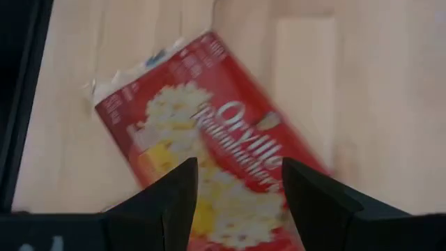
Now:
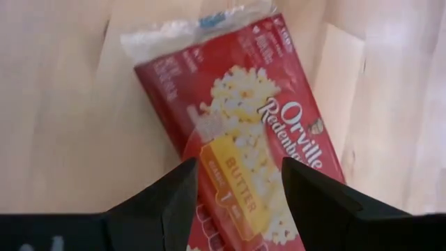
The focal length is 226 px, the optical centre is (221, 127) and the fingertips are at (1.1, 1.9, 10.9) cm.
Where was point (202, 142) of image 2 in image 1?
[139, 152]
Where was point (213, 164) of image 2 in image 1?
[150, 170]
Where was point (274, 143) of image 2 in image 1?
[213, 144]
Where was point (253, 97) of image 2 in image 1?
[185, 107]
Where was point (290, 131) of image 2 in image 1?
[231, 130]
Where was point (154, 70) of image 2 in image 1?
[103, 106]
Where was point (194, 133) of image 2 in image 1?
[132, 146]
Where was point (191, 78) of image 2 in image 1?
[129, 105]
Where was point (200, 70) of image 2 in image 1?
[135, 97]
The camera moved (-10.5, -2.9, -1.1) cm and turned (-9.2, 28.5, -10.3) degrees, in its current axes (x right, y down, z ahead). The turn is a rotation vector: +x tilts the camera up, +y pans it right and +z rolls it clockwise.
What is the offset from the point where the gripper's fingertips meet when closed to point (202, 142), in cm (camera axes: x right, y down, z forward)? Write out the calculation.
Same point in image 1: (139, 152)
Lens distortion: small
With the camera's turn undone = (139, 152) rotated by (9.2, -28.5, 10.3) degrees = (-35, 83)
Shift in x = -35 - 202 = -237 px
Pixels from centre = -35 - 221 = -256 px
Depth = (focal length * move right - pixels from centre * move ahead) / shift = (226 * (-10.5) - (-256) * (-1.1)) / (-237) = (-2373 - 281.6) / (-237) = -2654.6 / (-237) = 11.2 cm
Right of the camera = (x - centre x) * depth / focal length = (202 - 221) * 11.2 / 226 = -0.9 cm
Down from the camera = (y - centre y) * depth / focal length = (142 - 127) * 11.2 / 226 = 0.7 cm
Offset = (right, down, depth) - fingertips = (-0.9, 0.7, 11.2) - (1.1, 1.9, 10.9) = (-2.0, -1.2, 0.3) cm
Between the fingers? maybe
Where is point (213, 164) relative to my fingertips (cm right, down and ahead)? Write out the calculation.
Same point in image 1: (150, 170)
Lens distortion: small
With the camera's turn undone = (150, 170) rotated by (9.2, -28.5, 10.3) degrees = (-16, 111)
Shift in x = -16 - 213 = -229 px
Pixels from centre = -16 - 221 = -237 px
Depth = (focal length * move right - pixels from centre * move ahead) / shift = (226 * (-10.5) - (-237) * (-1.1)) / (-229) = (-2373 - 260.7) / (-229) = -2633.7 / (-229) = 11.5 cm
Right of the camera = (x - centre x) * depth / focal length = (213 - 221) * 11.5 / 226 = -0.4 cm
Down from the camera = (y - centre y) * depth / focal length = (164 - 127) * 11.5 / 226 = 1.9 cm
Offset = (right, down, depth) - fingertips = (-0.4, 1.9, 11.5) - (1.1, 1.9, 10.9) = (-1.5, 0.0, 0.6) cm
Between the fingers? maybe
